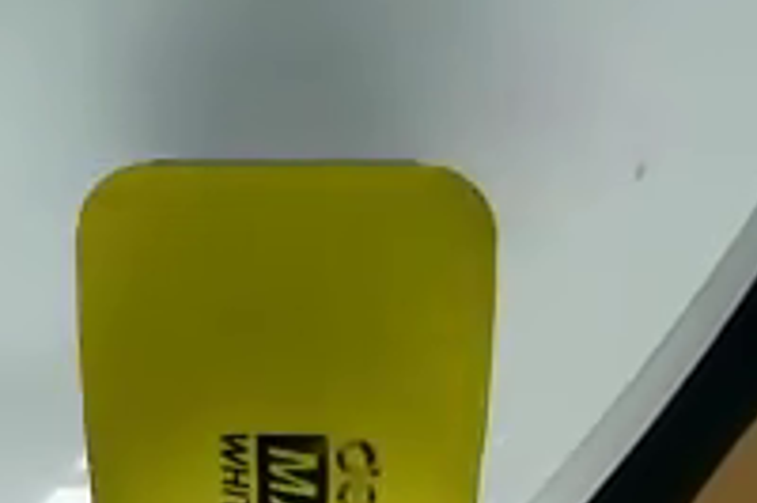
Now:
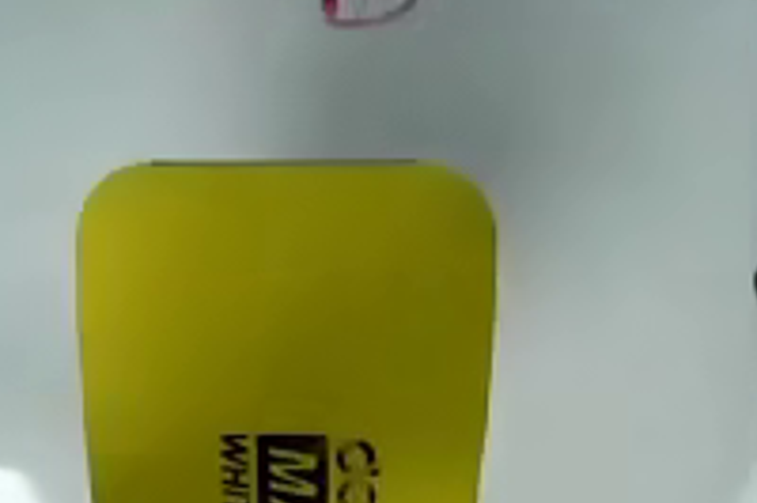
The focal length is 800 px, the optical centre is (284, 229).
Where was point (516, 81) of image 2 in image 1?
out of view
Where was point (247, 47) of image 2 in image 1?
out of view
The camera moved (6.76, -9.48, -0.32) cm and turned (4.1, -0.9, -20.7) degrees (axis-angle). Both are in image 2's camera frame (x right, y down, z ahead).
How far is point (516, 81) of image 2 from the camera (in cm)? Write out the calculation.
Same point in image 1: out of view, so can't triangulate
Estimated depth ~ 27.6 cm
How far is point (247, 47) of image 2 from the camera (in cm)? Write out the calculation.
Same point in image 1: out of view, so can't triangulate
Estimated depth ~ 26.4 cm
